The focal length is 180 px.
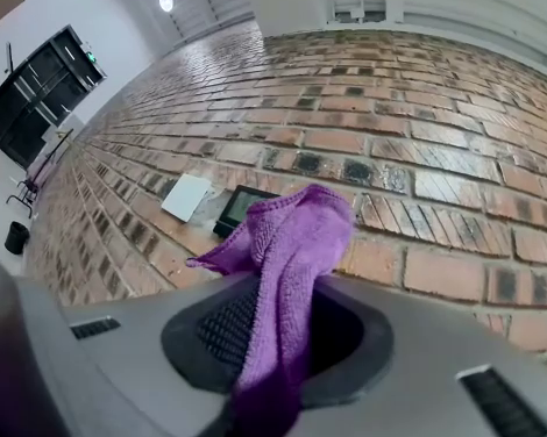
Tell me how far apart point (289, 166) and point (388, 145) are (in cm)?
17.3

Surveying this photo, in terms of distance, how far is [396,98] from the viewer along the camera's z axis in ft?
0.894

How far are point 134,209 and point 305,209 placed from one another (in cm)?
46.0

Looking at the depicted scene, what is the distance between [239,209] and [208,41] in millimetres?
2720

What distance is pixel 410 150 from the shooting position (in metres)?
0.224

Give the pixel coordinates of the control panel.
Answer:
(244, 207)

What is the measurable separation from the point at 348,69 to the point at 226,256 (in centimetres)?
56.3

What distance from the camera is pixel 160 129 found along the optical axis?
1.779 ft

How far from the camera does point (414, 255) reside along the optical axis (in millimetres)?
176

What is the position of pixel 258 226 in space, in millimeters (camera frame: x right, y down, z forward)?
(-8, 4, 102)

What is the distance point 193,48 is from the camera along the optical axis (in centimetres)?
162.9

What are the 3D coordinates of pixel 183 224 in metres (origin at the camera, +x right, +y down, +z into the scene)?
(-0.164, 0.016, 0.306)

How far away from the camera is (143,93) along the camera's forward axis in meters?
1.075

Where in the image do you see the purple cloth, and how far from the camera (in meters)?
[285, 273], 0.093 meters

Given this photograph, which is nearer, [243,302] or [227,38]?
[243,302]

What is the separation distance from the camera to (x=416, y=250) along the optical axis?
0.178 metres

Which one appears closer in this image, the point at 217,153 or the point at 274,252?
the point at 274,252

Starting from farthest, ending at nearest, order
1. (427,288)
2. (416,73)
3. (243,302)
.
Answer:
(416,73)
(427,288)
(243,302)

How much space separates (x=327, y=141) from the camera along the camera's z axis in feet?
0.929
